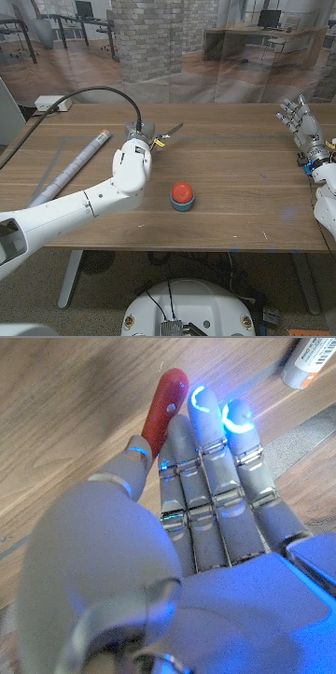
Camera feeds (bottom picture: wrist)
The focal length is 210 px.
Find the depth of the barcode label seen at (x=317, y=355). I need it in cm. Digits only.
23.1
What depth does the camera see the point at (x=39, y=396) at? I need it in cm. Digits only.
15.0
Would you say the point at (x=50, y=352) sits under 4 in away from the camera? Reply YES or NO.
NO.
